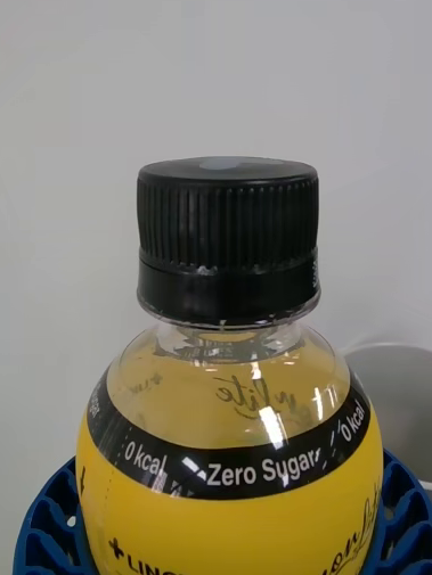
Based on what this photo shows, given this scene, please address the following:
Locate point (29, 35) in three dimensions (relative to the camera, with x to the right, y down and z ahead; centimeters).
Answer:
(-10.6, -14.3, 25.9)

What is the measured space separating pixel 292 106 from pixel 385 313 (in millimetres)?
282

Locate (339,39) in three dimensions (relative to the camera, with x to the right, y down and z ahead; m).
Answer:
(0.100, -0.203, 0.363)

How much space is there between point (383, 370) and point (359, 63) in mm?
345

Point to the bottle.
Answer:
(229, 476)

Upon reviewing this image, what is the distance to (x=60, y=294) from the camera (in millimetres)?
310

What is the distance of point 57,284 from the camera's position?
0.307 meters

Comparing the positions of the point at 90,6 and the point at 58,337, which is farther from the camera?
the point at 58,337

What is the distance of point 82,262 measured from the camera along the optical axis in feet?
1.020

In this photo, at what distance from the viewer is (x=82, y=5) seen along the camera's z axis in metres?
0.267

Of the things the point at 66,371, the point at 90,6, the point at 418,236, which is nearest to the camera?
the point at 90,6

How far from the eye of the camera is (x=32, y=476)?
0.346 meters

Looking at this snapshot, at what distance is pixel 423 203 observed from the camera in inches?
19.11

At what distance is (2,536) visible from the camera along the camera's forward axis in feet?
1.158

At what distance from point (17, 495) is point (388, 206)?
1.404 ft

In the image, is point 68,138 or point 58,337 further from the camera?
point 58,337

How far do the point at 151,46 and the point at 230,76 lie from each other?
0.063m

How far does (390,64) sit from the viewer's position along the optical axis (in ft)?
1.302
